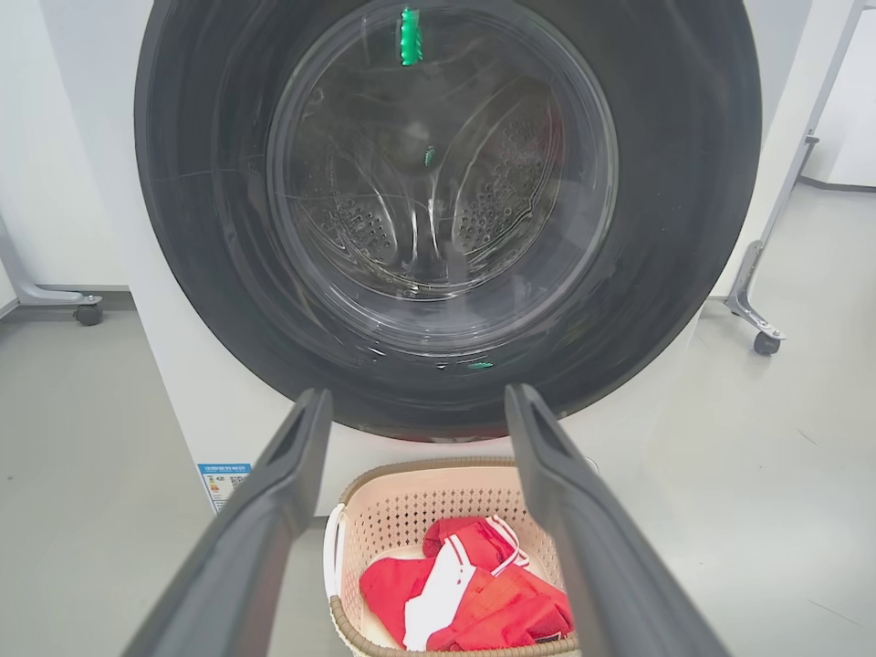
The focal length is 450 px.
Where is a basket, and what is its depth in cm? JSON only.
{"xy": [412, 471], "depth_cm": 52.5}
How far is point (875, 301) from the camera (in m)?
1.29
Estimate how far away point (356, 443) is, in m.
0.52
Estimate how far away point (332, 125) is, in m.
0.38
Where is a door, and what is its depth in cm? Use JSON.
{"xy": [666, 182], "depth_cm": 33.4}
